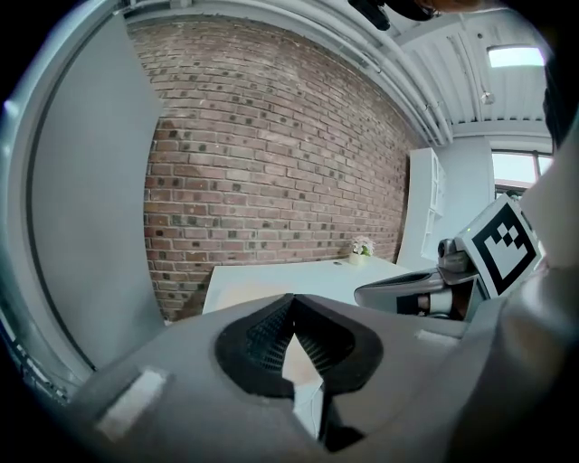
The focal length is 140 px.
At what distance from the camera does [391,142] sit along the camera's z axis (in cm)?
105.7

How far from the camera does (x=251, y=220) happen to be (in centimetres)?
68.1

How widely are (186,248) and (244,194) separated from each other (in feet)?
1.29

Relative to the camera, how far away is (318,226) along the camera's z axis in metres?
0.85

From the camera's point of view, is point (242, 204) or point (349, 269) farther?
point (349, 269)

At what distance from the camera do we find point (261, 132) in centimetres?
61.1

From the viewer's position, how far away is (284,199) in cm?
73.2

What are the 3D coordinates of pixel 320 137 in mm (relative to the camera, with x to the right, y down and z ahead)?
(186, -574, 747)

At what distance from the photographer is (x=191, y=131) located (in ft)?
1.57

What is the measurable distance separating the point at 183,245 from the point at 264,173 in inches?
21.41

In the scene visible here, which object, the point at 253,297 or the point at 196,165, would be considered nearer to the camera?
the point at 253,297

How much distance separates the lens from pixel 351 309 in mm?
72

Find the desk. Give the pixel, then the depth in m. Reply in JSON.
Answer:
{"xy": [262, 280], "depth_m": 0.588}

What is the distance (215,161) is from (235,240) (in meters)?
0.40

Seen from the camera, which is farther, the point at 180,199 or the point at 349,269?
the point at 349,269

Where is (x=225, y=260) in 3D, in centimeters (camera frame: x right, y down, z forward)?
(-33.8, 16.6, 66.2)

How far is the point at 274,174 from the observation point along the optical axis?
2.247 feet

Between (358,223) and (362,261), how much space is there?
312 millimetres
